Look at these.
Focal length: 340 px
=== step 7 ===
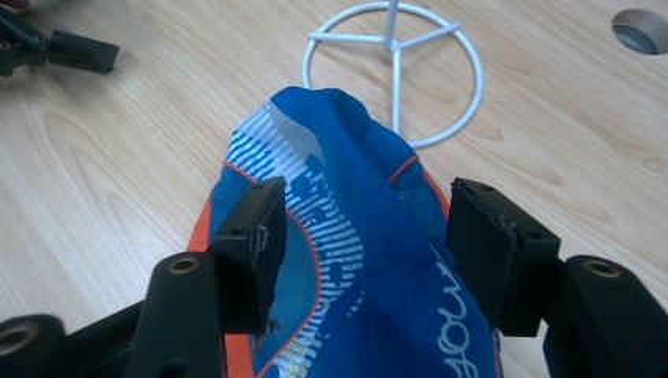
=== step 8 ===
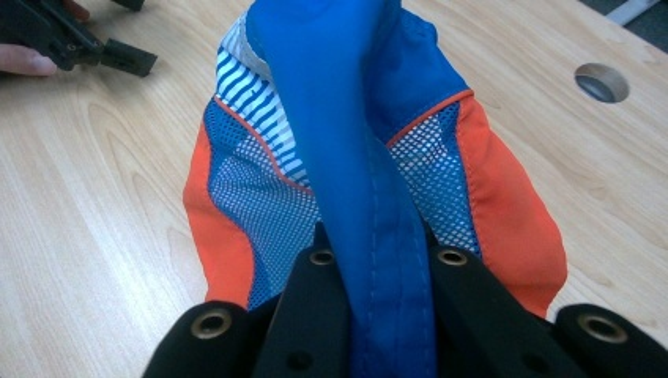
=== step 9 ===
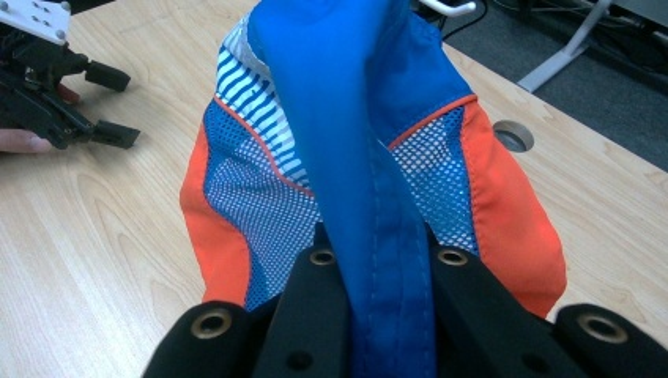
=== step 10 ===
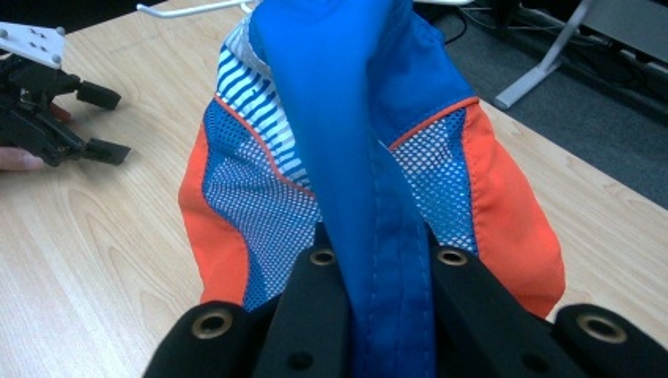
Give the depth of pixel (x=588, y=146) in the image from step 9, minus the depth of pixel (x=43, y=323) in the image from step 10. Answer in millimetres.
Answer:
114 millimetres.
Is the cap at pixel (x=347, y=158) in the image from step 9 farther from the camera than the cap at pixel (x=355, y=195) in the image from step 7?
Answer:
No.
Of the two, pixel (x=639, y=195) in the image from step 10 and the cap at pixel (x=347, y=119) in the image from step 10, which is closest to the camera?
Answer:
The cap at pixel (x=347, y=119) in the image from step 10.
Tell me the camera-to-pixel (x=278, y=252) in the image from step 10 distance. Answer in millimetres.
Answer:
117 millimetres.
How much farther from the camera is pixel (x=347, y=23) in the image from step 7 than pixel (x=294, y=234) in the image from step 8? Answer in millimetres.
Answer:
171 millimetres.
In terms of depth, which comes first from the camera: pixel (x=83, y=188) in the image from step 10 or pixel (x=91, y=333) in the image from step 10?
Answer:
Pixel (x=91, y=333) in the image from step 10.
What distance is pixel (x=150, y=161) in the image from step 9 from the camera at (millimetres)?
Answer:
358 millimetres.
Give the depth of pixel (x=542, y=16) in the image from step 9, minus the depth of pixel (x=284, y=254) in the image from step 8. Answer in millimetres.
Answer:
1559 millimetres.
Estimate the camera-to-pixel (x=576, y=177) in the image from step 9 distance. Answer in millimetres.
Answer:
374 millimetres.
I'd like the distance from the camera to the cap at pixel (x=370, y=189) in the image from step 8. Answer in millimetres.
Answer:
78 millimetres.
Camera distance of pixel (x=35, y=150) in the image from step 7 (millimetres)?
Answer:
240 millimetres.
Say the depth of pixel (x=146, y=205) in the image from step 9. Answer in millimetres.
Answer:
330 millimetres.
